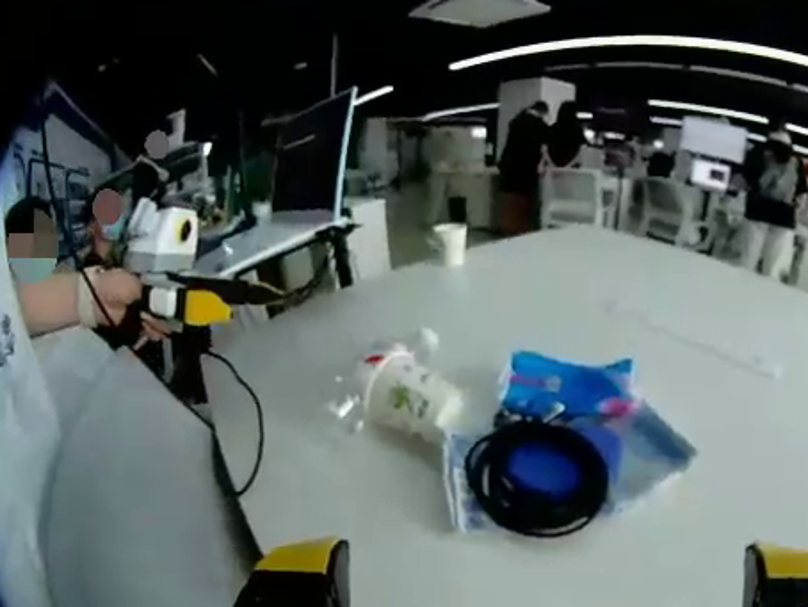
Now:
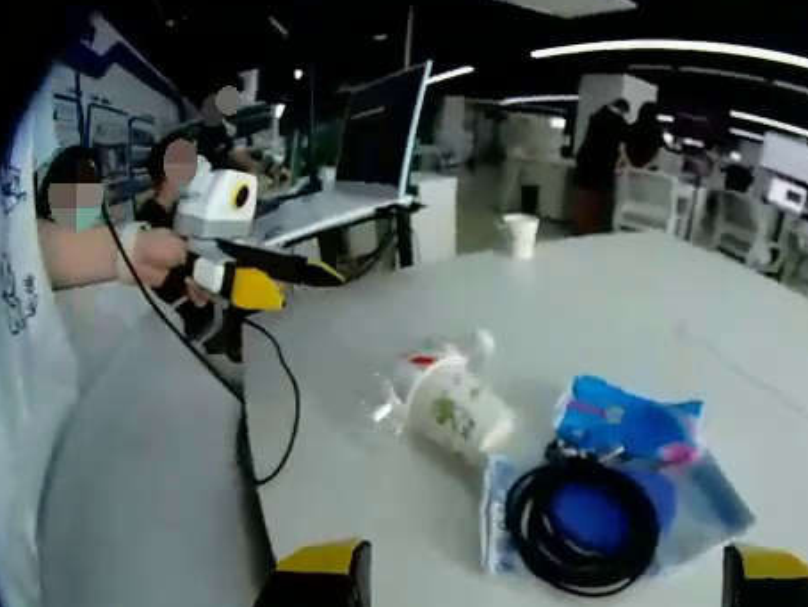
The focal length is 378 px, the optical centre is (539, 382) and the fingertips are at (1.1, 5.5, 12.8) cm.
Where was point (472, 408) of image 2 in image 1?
[424, 390]
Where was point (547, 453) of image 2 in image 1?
[495, 422]
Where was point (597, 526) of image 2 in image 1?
[552, 476]
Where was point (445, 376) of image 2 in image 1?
[397, 367]
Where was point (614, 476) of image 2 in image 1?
[561, 433]
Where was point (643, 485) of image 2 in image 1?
[589, 438]
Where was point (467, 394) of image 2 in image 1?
[418, 379]
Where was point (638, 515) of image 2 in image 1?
[588, 463]
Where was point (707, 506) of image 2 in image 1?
[651, 448]
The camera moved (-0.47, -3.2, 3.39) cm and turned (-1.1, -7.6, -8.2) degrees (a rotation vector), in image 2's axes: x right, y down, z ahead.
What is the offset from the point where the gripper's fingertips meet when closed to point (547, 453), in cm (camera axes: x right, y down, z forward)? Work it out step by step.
Same point in image 1: (495, 422)
Lens distortion: small
Corrected for the turn = (495, 422) rotated by (1.1, 7.6, 8.2) degrees = (541, 411)
Parallax in y = 411 − 453 = -42 px
Pixels from centre = 411 − 382 = 29 px
Depth = (focal length × move down − pixels from centre × move ahead) ÷ parallax = (378 × (-3.2) − 29 × 3.39) ÷ (-42) = (-1209.6 − 98.31) ÷ (-42) = -1307.91 ÷ (-42) = 31.1 cm
Right of the camera = (x − centre x) × depth ÷ focal length = (547 − 539) × 31.1 ÷ 378 = 0.7 cm
Down from the camera = (y − centre y) × depth ÷ focal length = (453 − 382) × 31.1 ÷ 378 = 5.8 cm
Offset = (right, down, depth) − fingertips = (0.7, 5.8, 31.1) − (1.1, 5.5, 12.8) = (-0.4, 0.3, 18.3) cm
Between the fingers? no
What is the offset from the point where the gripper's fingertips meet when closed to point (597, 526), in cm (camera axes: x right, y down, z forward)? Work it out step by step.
Same point in image 1: (552, 476)
Lens distortion: too large to triangulate
Depth by eye ≈ 26.5 cm
Right of the camera ≈ 4.3 cm
Down from the camera ≈ 10.6 cm
Offset = (right, down, depth) − fingertips = (4.3, 10.6, 26.5) − (1.1, 5.5, 12.8) = (3.2, 5.1, 13.7) cm
Between the fingers? no
